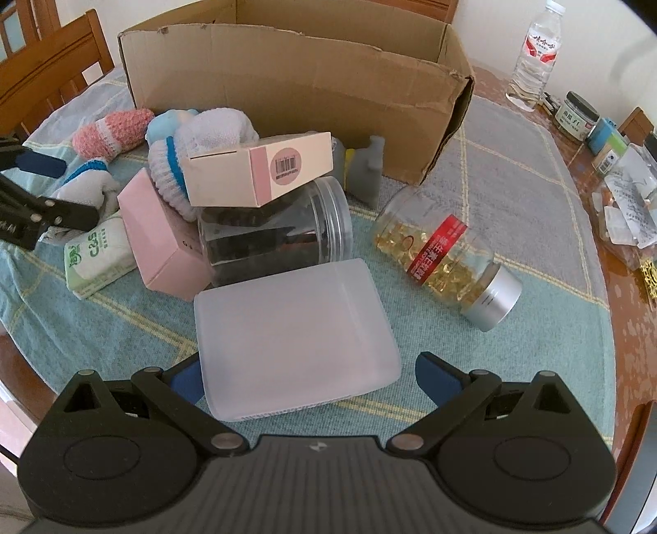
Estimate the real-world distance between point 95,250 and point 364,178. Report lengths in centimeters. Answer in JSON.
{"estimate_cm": 18}
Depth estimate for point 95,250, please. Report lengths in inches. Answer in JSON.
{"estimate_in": 6}
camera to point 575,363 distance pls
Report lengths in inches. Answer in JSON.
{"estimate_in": 6}
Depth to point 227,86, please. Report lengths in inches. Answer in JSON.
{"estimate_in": 7}
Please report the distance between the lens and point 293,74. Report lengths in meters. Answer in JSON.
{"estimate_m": 0.16}
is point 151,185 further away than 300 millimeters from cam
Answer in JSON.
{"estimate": false}
